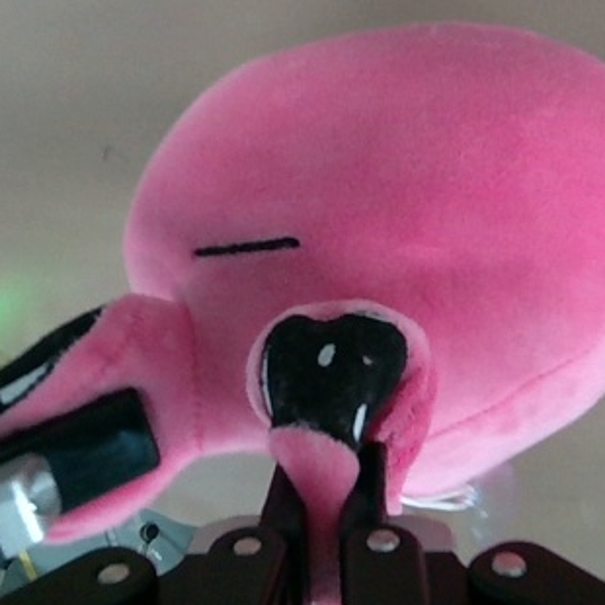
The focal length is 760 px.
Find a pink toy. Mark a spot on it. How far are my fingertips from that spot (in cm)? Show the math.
Where the fingertips would meet: at (333, 481), depth ≈ 16.4 cm
Pink toy: at (410, 241), depth ≈ 17.5 cm
Forward = object depth − fingertip depth = 17.5 − 16.4 = 1.1 cm
Right of the fingertips ≈ 1.7 cm
Down from the fingertips ≈ -5.2 cm
Straight-line distance = √(forward² + right² + down²) = √(1.1² + 1.7² + (-5.2)²) = 5.6 cm
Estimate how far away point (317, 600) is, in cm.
12.7
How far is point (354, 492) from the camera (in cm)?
13.5
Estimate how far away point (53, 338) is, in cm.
16.7
